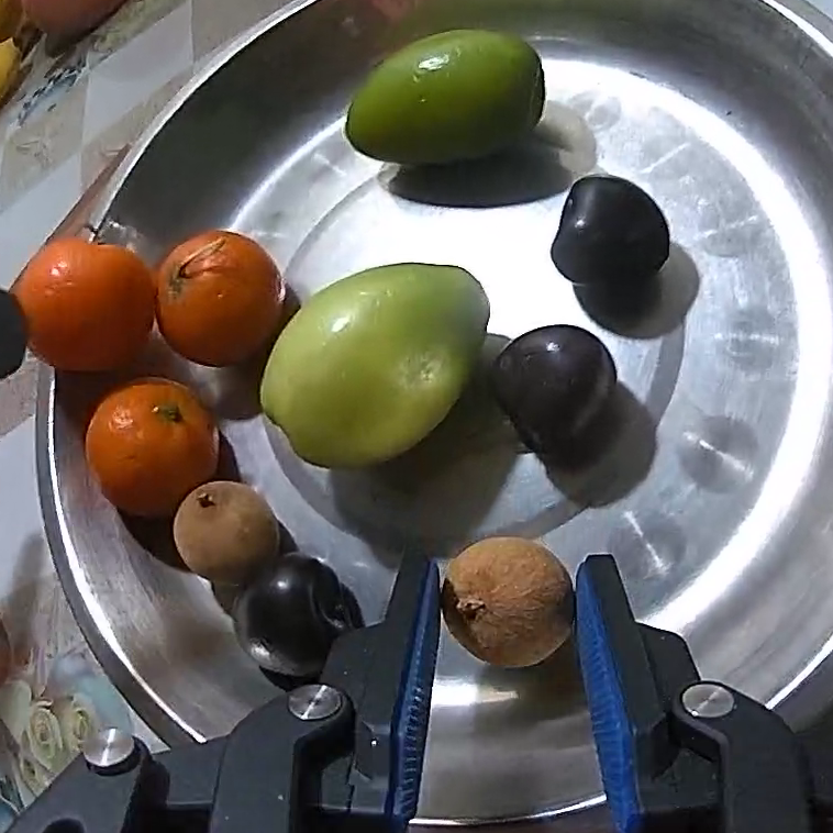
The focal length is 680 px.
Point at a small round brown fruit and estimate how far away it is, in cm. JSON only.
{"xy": [504, 591], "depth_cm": 11.6}
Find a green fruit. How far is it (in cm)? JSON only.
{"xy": [377, 358], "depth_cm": 13.3}
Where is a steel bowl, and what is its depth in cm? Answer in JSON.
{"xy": [774, 482], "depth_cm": 13.3}
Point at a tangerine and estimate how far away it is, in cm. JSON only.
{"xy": [151, 433], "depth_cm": 14.8}
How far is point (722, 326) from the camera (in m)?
0.148
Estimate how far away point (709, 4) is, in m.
0.147
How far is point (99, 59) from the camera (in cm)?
26.7
